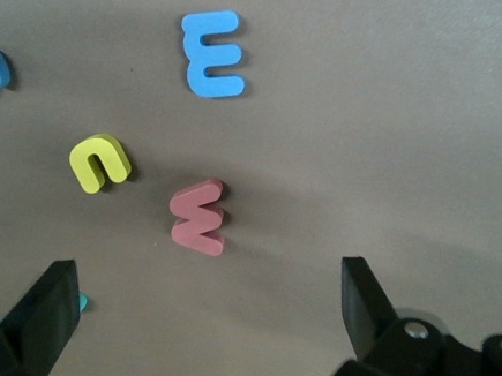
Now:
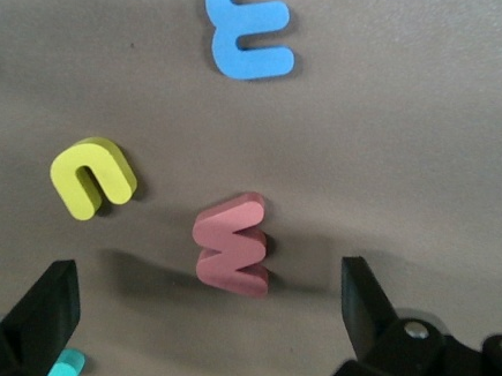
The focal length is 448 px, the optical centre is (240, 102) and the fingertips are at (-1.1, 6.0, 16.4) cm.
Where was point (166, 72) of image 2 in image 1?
[155, 89]
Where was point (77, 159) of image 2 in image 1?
[89, 149]
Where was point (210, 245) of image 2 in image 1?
[182, 215]
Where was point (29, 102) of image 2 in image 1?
[56, 106]
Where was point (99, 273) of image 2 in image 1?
[101, 233]
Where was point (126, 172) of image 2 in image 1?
[123, 160]
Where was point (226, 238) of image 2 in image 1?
[193, 210]
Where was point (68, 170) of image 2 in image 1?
[82, 156]
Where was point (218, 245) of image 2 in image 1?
[187, 215]
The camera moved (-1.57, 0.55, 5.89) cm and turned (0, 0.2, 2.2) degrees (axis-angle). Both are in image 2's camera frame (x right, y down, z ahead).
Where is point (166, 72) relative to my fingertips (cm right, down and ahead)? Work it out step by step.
Same point in image 1: (155, 89)
Lens distortion: small
Without the rotation = (155, 89) rotated by (0, -0.2, -2.2) degrees = (153, 92)
Parallax in y = 92 - 72 = 20 px
Pixels from centre = 92 - 102 = -10 px
Depth = (focal length * move down - pixels from centre * move ahead) / parallax = (448 * 0.55 - (-10) * 5.89) / 20 = (246.4 - (-58.9)) / 20 = 305.3 / 20 = 15.3 cm
Right of the camera = (x - centre x) * depth / focal length = (166 - 240) * 15.3 / 448 = -2.5 cm
Down from the camera = (y - centre y) * depth / focal length = (72 - 102) * 15.3 / 448 = -1.0 cm
From the fingertips = (right, down, depth) - fingertips = (-2.5, -1.0, 15.3) - (-1.1, 6.0, 16.4) = (-1.4, -7.0, -1.1) cm
Between the fingers? no
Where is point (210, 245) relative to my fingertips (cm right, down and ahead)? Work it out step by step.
Same point in image 1: (182, 215)
Lens distortion: small
Without the rotation = (182, 215) rotated by (0, -0.2, -2.2) degrees = (185, 217)
Parallax in y = 217 - 245 = -28 px
Pixels from centre = 217 - 102 = 115 px
Depth = (focal length * move down - pixels from centre * move ahead) / parallax = (448 * 0.55 - 115 * 5.89) / (-28) = (246.4 - 677.35) / (-28) = -430.95 / (-28) = 15.4 cm
Right of the camera = (x - centre x) * depth / focal length = (210 - 240) * 15.4 / 448 = -1.0 cm
Down from the camera = (y - centre y) * depth / focal length = (245 - 102) * 15.4 / 448 = 4.9 cm
From the fingertips = (right, down, depth) - fingertips = (-1.0, 4.9, 15.4) - (-1.1, 6.0, 16.4) = (0.1, -1.1, -1.0) cm
Between the fingers? maybe
